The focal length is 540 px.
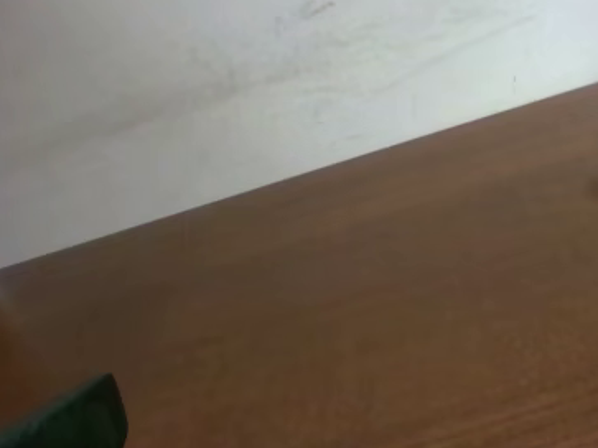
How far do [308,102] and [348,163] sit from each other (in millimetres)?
83

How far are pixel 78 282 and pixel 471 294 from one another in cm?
44.5

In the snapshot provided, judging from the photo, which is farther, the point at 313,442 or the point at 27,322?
the point at 27,322

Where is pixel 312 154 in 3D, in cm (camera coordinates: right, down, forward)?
(1.8, -8.3, 63.6)

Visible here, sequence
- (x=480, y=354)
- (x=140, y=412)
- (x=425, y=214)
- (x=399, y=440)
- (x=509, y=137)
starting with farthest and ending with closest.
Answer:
(x=509, y=137)
(x=425, y=214)
(x=140, y=412)
(x=480, y=354)
(x=399, y=440)

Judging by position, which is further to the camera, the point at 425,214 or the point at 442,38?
the point at 442,38

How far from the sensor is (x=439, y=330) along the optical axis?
344mm

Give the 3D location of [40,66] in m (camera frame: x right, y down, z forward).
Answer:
(-0.269, -0.167, 0.611)

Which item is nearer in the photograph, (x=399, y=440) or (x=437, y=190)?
(x=399, y=440)

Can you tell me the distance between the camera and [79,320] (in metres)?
0.55

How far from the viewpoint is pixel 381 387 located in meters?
0.33

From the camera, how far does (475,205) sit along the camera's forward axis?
1.477 ft

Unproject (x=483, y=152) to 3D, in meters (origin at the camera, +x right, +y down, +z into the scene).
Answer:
(0.188, -0.073, 0.523)

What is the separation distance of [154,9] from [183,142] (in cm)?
14.6

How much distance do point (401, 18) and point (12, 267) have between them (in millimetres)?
567

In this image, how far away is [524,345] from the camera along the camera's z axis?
0.30 meters

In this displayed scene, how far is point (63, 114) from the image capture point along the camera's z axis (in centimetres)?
63.8

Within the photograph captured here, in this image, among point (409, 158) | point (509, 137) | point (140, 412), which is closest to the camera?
point (140, 412)

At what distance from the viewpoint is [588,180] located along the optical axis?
0.41 m

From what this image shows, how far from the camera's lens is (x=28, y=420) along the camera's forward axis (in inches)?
3.23

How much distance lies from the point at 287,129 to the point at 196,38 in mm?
134

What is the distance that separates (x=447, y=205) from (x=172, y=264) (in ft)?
0.94

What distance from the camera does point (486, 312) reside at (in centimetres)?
34.0
